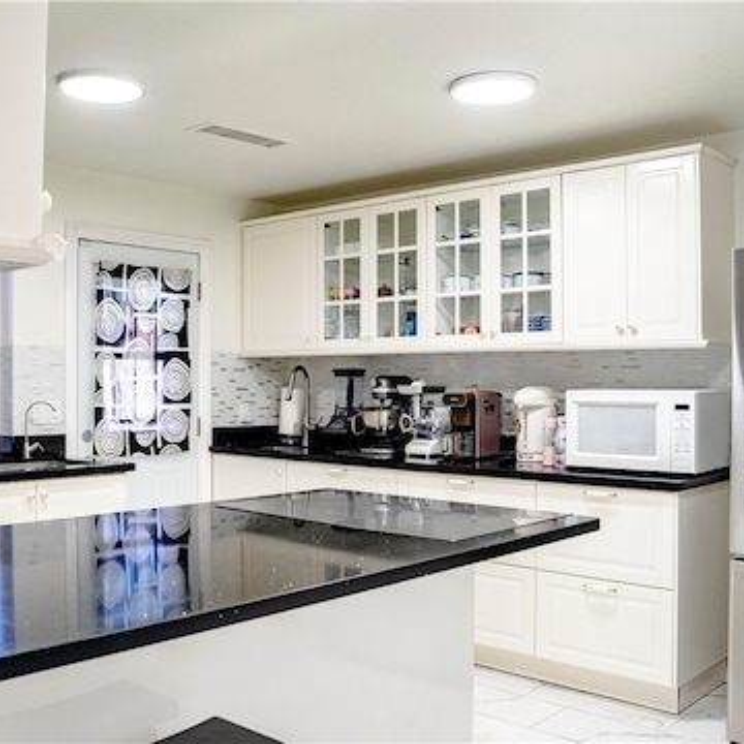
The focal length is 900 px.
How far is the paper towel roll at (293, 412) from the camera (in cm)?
529.7
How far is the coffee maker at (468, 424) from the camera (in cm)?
426.6
